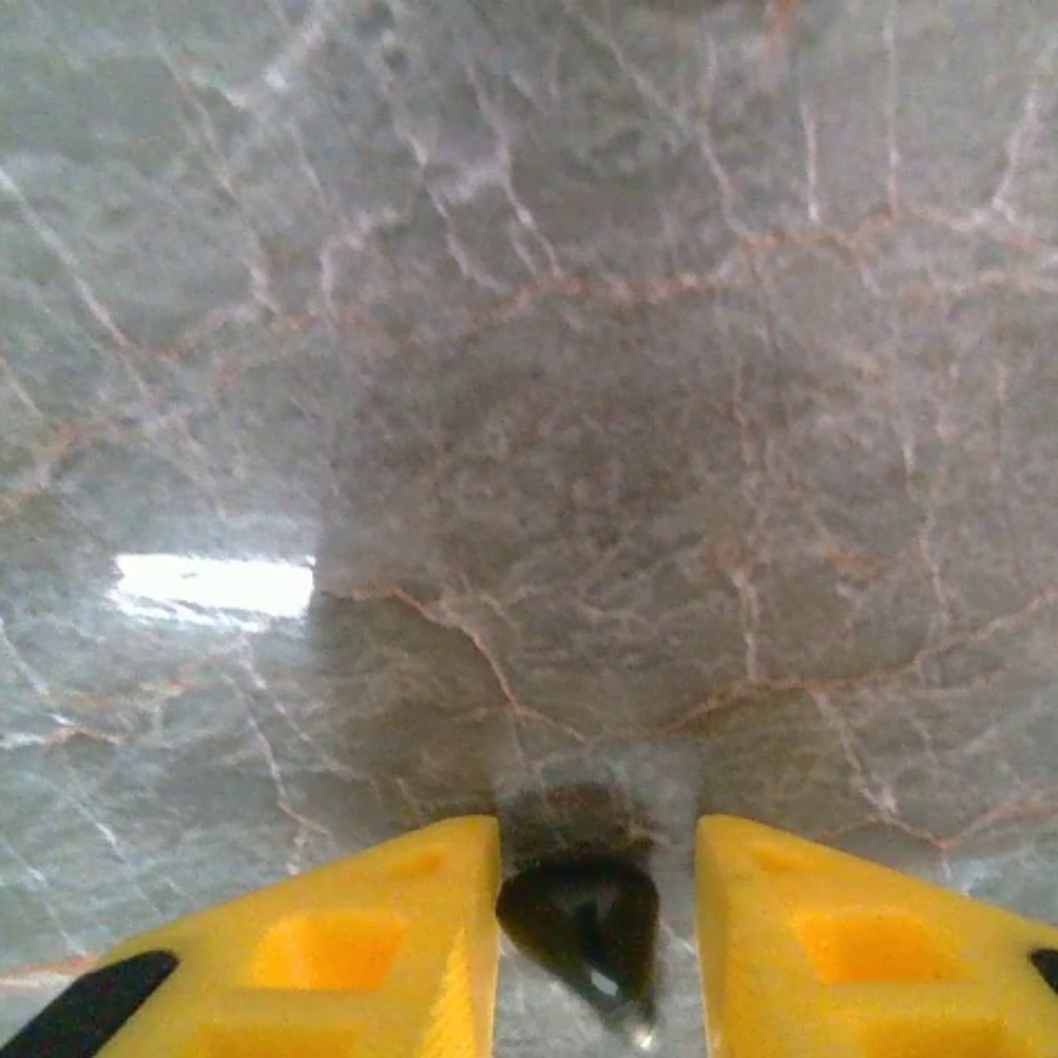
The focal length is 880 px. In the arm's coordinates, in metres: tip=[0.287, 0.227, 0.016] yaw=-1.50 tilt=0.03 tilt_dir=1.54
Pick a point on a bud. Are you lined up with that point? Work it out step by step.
Bud: at (583, 925)
Spot straight below the gripper: (601, 856)
Gap right in the image ≈ -0.002 m
Gap up in the image ≈ -0.002 m
Image right, in the arm's axes = (cos(yaw), sin(yaw)) = (cos(-1.50), sin(-1.50)) = (0.071, -0.997)
Image up, in the arm's axes = (-sin(yaw), cos(yaw)) = (0.997, 0.071)
Move = gap right * image right + gap up * image up = -0.002 * (0.071, -0.997) + (-0.002) * (0.997, 0.071) = (-0.002, 0.002) m
New position = tip + move = (0.287, 0.227) + (-0.002, 0.002) = (0.285, 0.229) m
Length of the move = sqrt((-0.002)^2 + 0.002^2) = 0.003 m
Lined up (within 0.02 m)? 0.003 < 0.02, so yes
